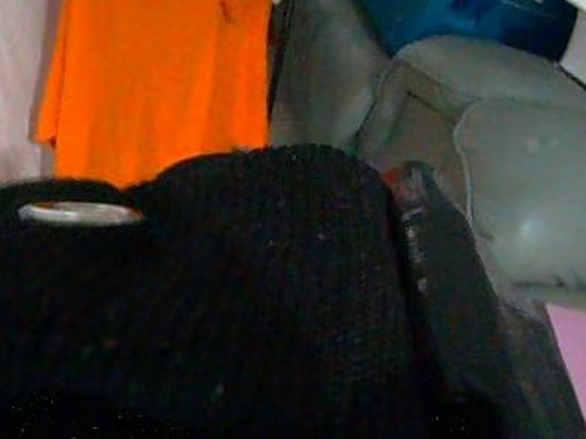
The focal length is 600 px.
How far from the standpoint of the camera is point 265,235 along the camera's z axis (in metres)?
0.067

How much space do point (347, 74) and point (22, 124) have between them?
53.0 cm

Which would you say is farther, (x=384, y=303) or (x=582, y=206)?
(x=582, y=206)

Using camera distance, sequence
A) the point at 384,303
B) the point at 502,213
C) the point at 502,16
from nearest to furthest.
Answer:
1. the point at 384,303
2. the point at 502,213
3. the point at 502,16

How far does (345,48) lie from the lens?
1.052 meters

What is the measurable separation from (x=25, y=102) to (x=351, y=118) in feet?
1.665

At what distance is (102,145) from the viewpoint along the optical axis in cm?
71.3

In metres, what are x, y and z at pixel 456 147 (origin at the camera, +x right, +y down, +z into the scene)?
(0.207, -0.091, 0.746)

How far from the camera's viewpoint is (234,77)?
86.1 centimetres

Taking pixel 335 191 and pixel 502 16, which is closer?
pixel 335 191

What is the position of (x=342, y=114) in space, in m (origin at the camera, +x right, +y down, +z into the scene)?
(0.086, -0.180, 1.016)

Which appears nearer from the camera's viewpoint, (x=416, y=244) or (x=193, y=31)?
(x=416, y=244)

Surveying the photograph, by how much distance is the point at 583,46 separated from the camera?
83.6 centimetres

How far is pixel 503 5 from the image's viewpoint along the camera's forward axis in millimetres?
902

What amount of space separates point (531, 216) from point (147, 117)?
1.566ft

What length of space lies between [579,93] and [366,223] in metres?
0.880

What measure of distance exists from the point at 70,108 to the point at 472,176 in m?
0.467

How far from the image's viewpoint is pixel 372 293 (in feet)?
0.207

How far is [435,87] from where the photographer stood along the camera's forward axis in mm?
820

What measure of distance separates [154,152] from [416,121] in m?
0.376

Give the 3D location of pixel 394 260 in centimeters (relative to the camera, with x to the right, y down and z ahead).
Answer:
(1.1, 0.4, 6.6)

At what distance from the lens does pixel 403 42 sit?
93.9 centimetres

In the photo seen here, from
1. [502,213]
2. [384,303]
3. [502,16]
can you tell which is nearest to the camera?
[384,303]
